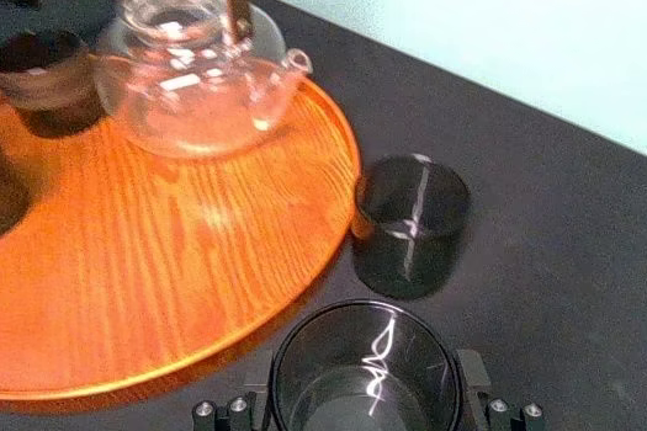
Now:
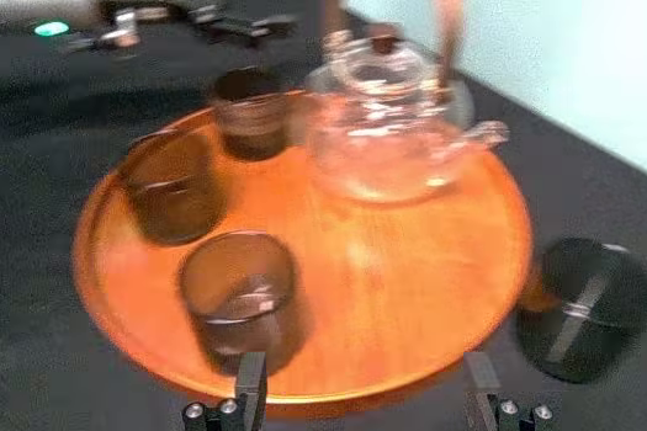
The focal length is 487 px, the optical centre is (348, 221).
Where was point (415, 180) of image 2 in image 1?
[239, 127]
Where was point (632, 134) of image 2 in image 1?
[459, 48]
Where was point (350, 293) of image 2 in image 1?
[182, 257]
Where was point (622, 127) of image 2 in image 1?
[449, 42]
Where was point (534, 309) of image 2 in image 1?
[362, 235]
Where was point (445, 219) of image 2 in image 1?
[279, 163]
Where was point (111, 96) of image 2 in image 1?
out of view
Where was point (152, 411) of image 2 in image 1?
out of view
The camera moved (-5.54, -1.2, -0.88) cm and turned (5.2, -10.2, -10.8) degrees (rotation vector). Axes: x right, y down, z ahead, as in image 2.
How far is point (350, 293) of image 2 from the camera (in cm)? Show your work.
Match in image 1: (182, 257)
Lens distortion: small
Corrected for the turn = (182, 257) rotated by (-5.2, 10.2, 10.8) degrees = (265, 276)
Disparity in x = 265 - 350 = -85 px
Pixels from centre = 265 - 348 = -83 px
Depth = (focal length * move right - pixels from centre * move ahead) / disparity = (487 * (-5.54) - (-83) * (-0.88)) / (-85) = (-2697.98 - 73.04) / (-85) = -2771.02 / (-85) = 32.6 cm
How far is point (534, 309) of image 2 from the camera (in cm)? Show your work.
Match in image 1: (362, 235)
Lens distortion: small
Corrected for the turn = (362, 235) rotated by (-5.2, 10.2, 10.8) degrees = (443, 291)
Disparity in x = 443 - 534 = -91 px
Pixels from centre = 443 - 348 = 95 px
Depth = (focal length * move right - pixels from centre * move ahead) / disparity = (487 * (-5.54) - 95 * (-0.88)) / (-91) = (-2697.98 - (-83.6)) / (-91) = -2614.38 / (-91) = 28.7 cm
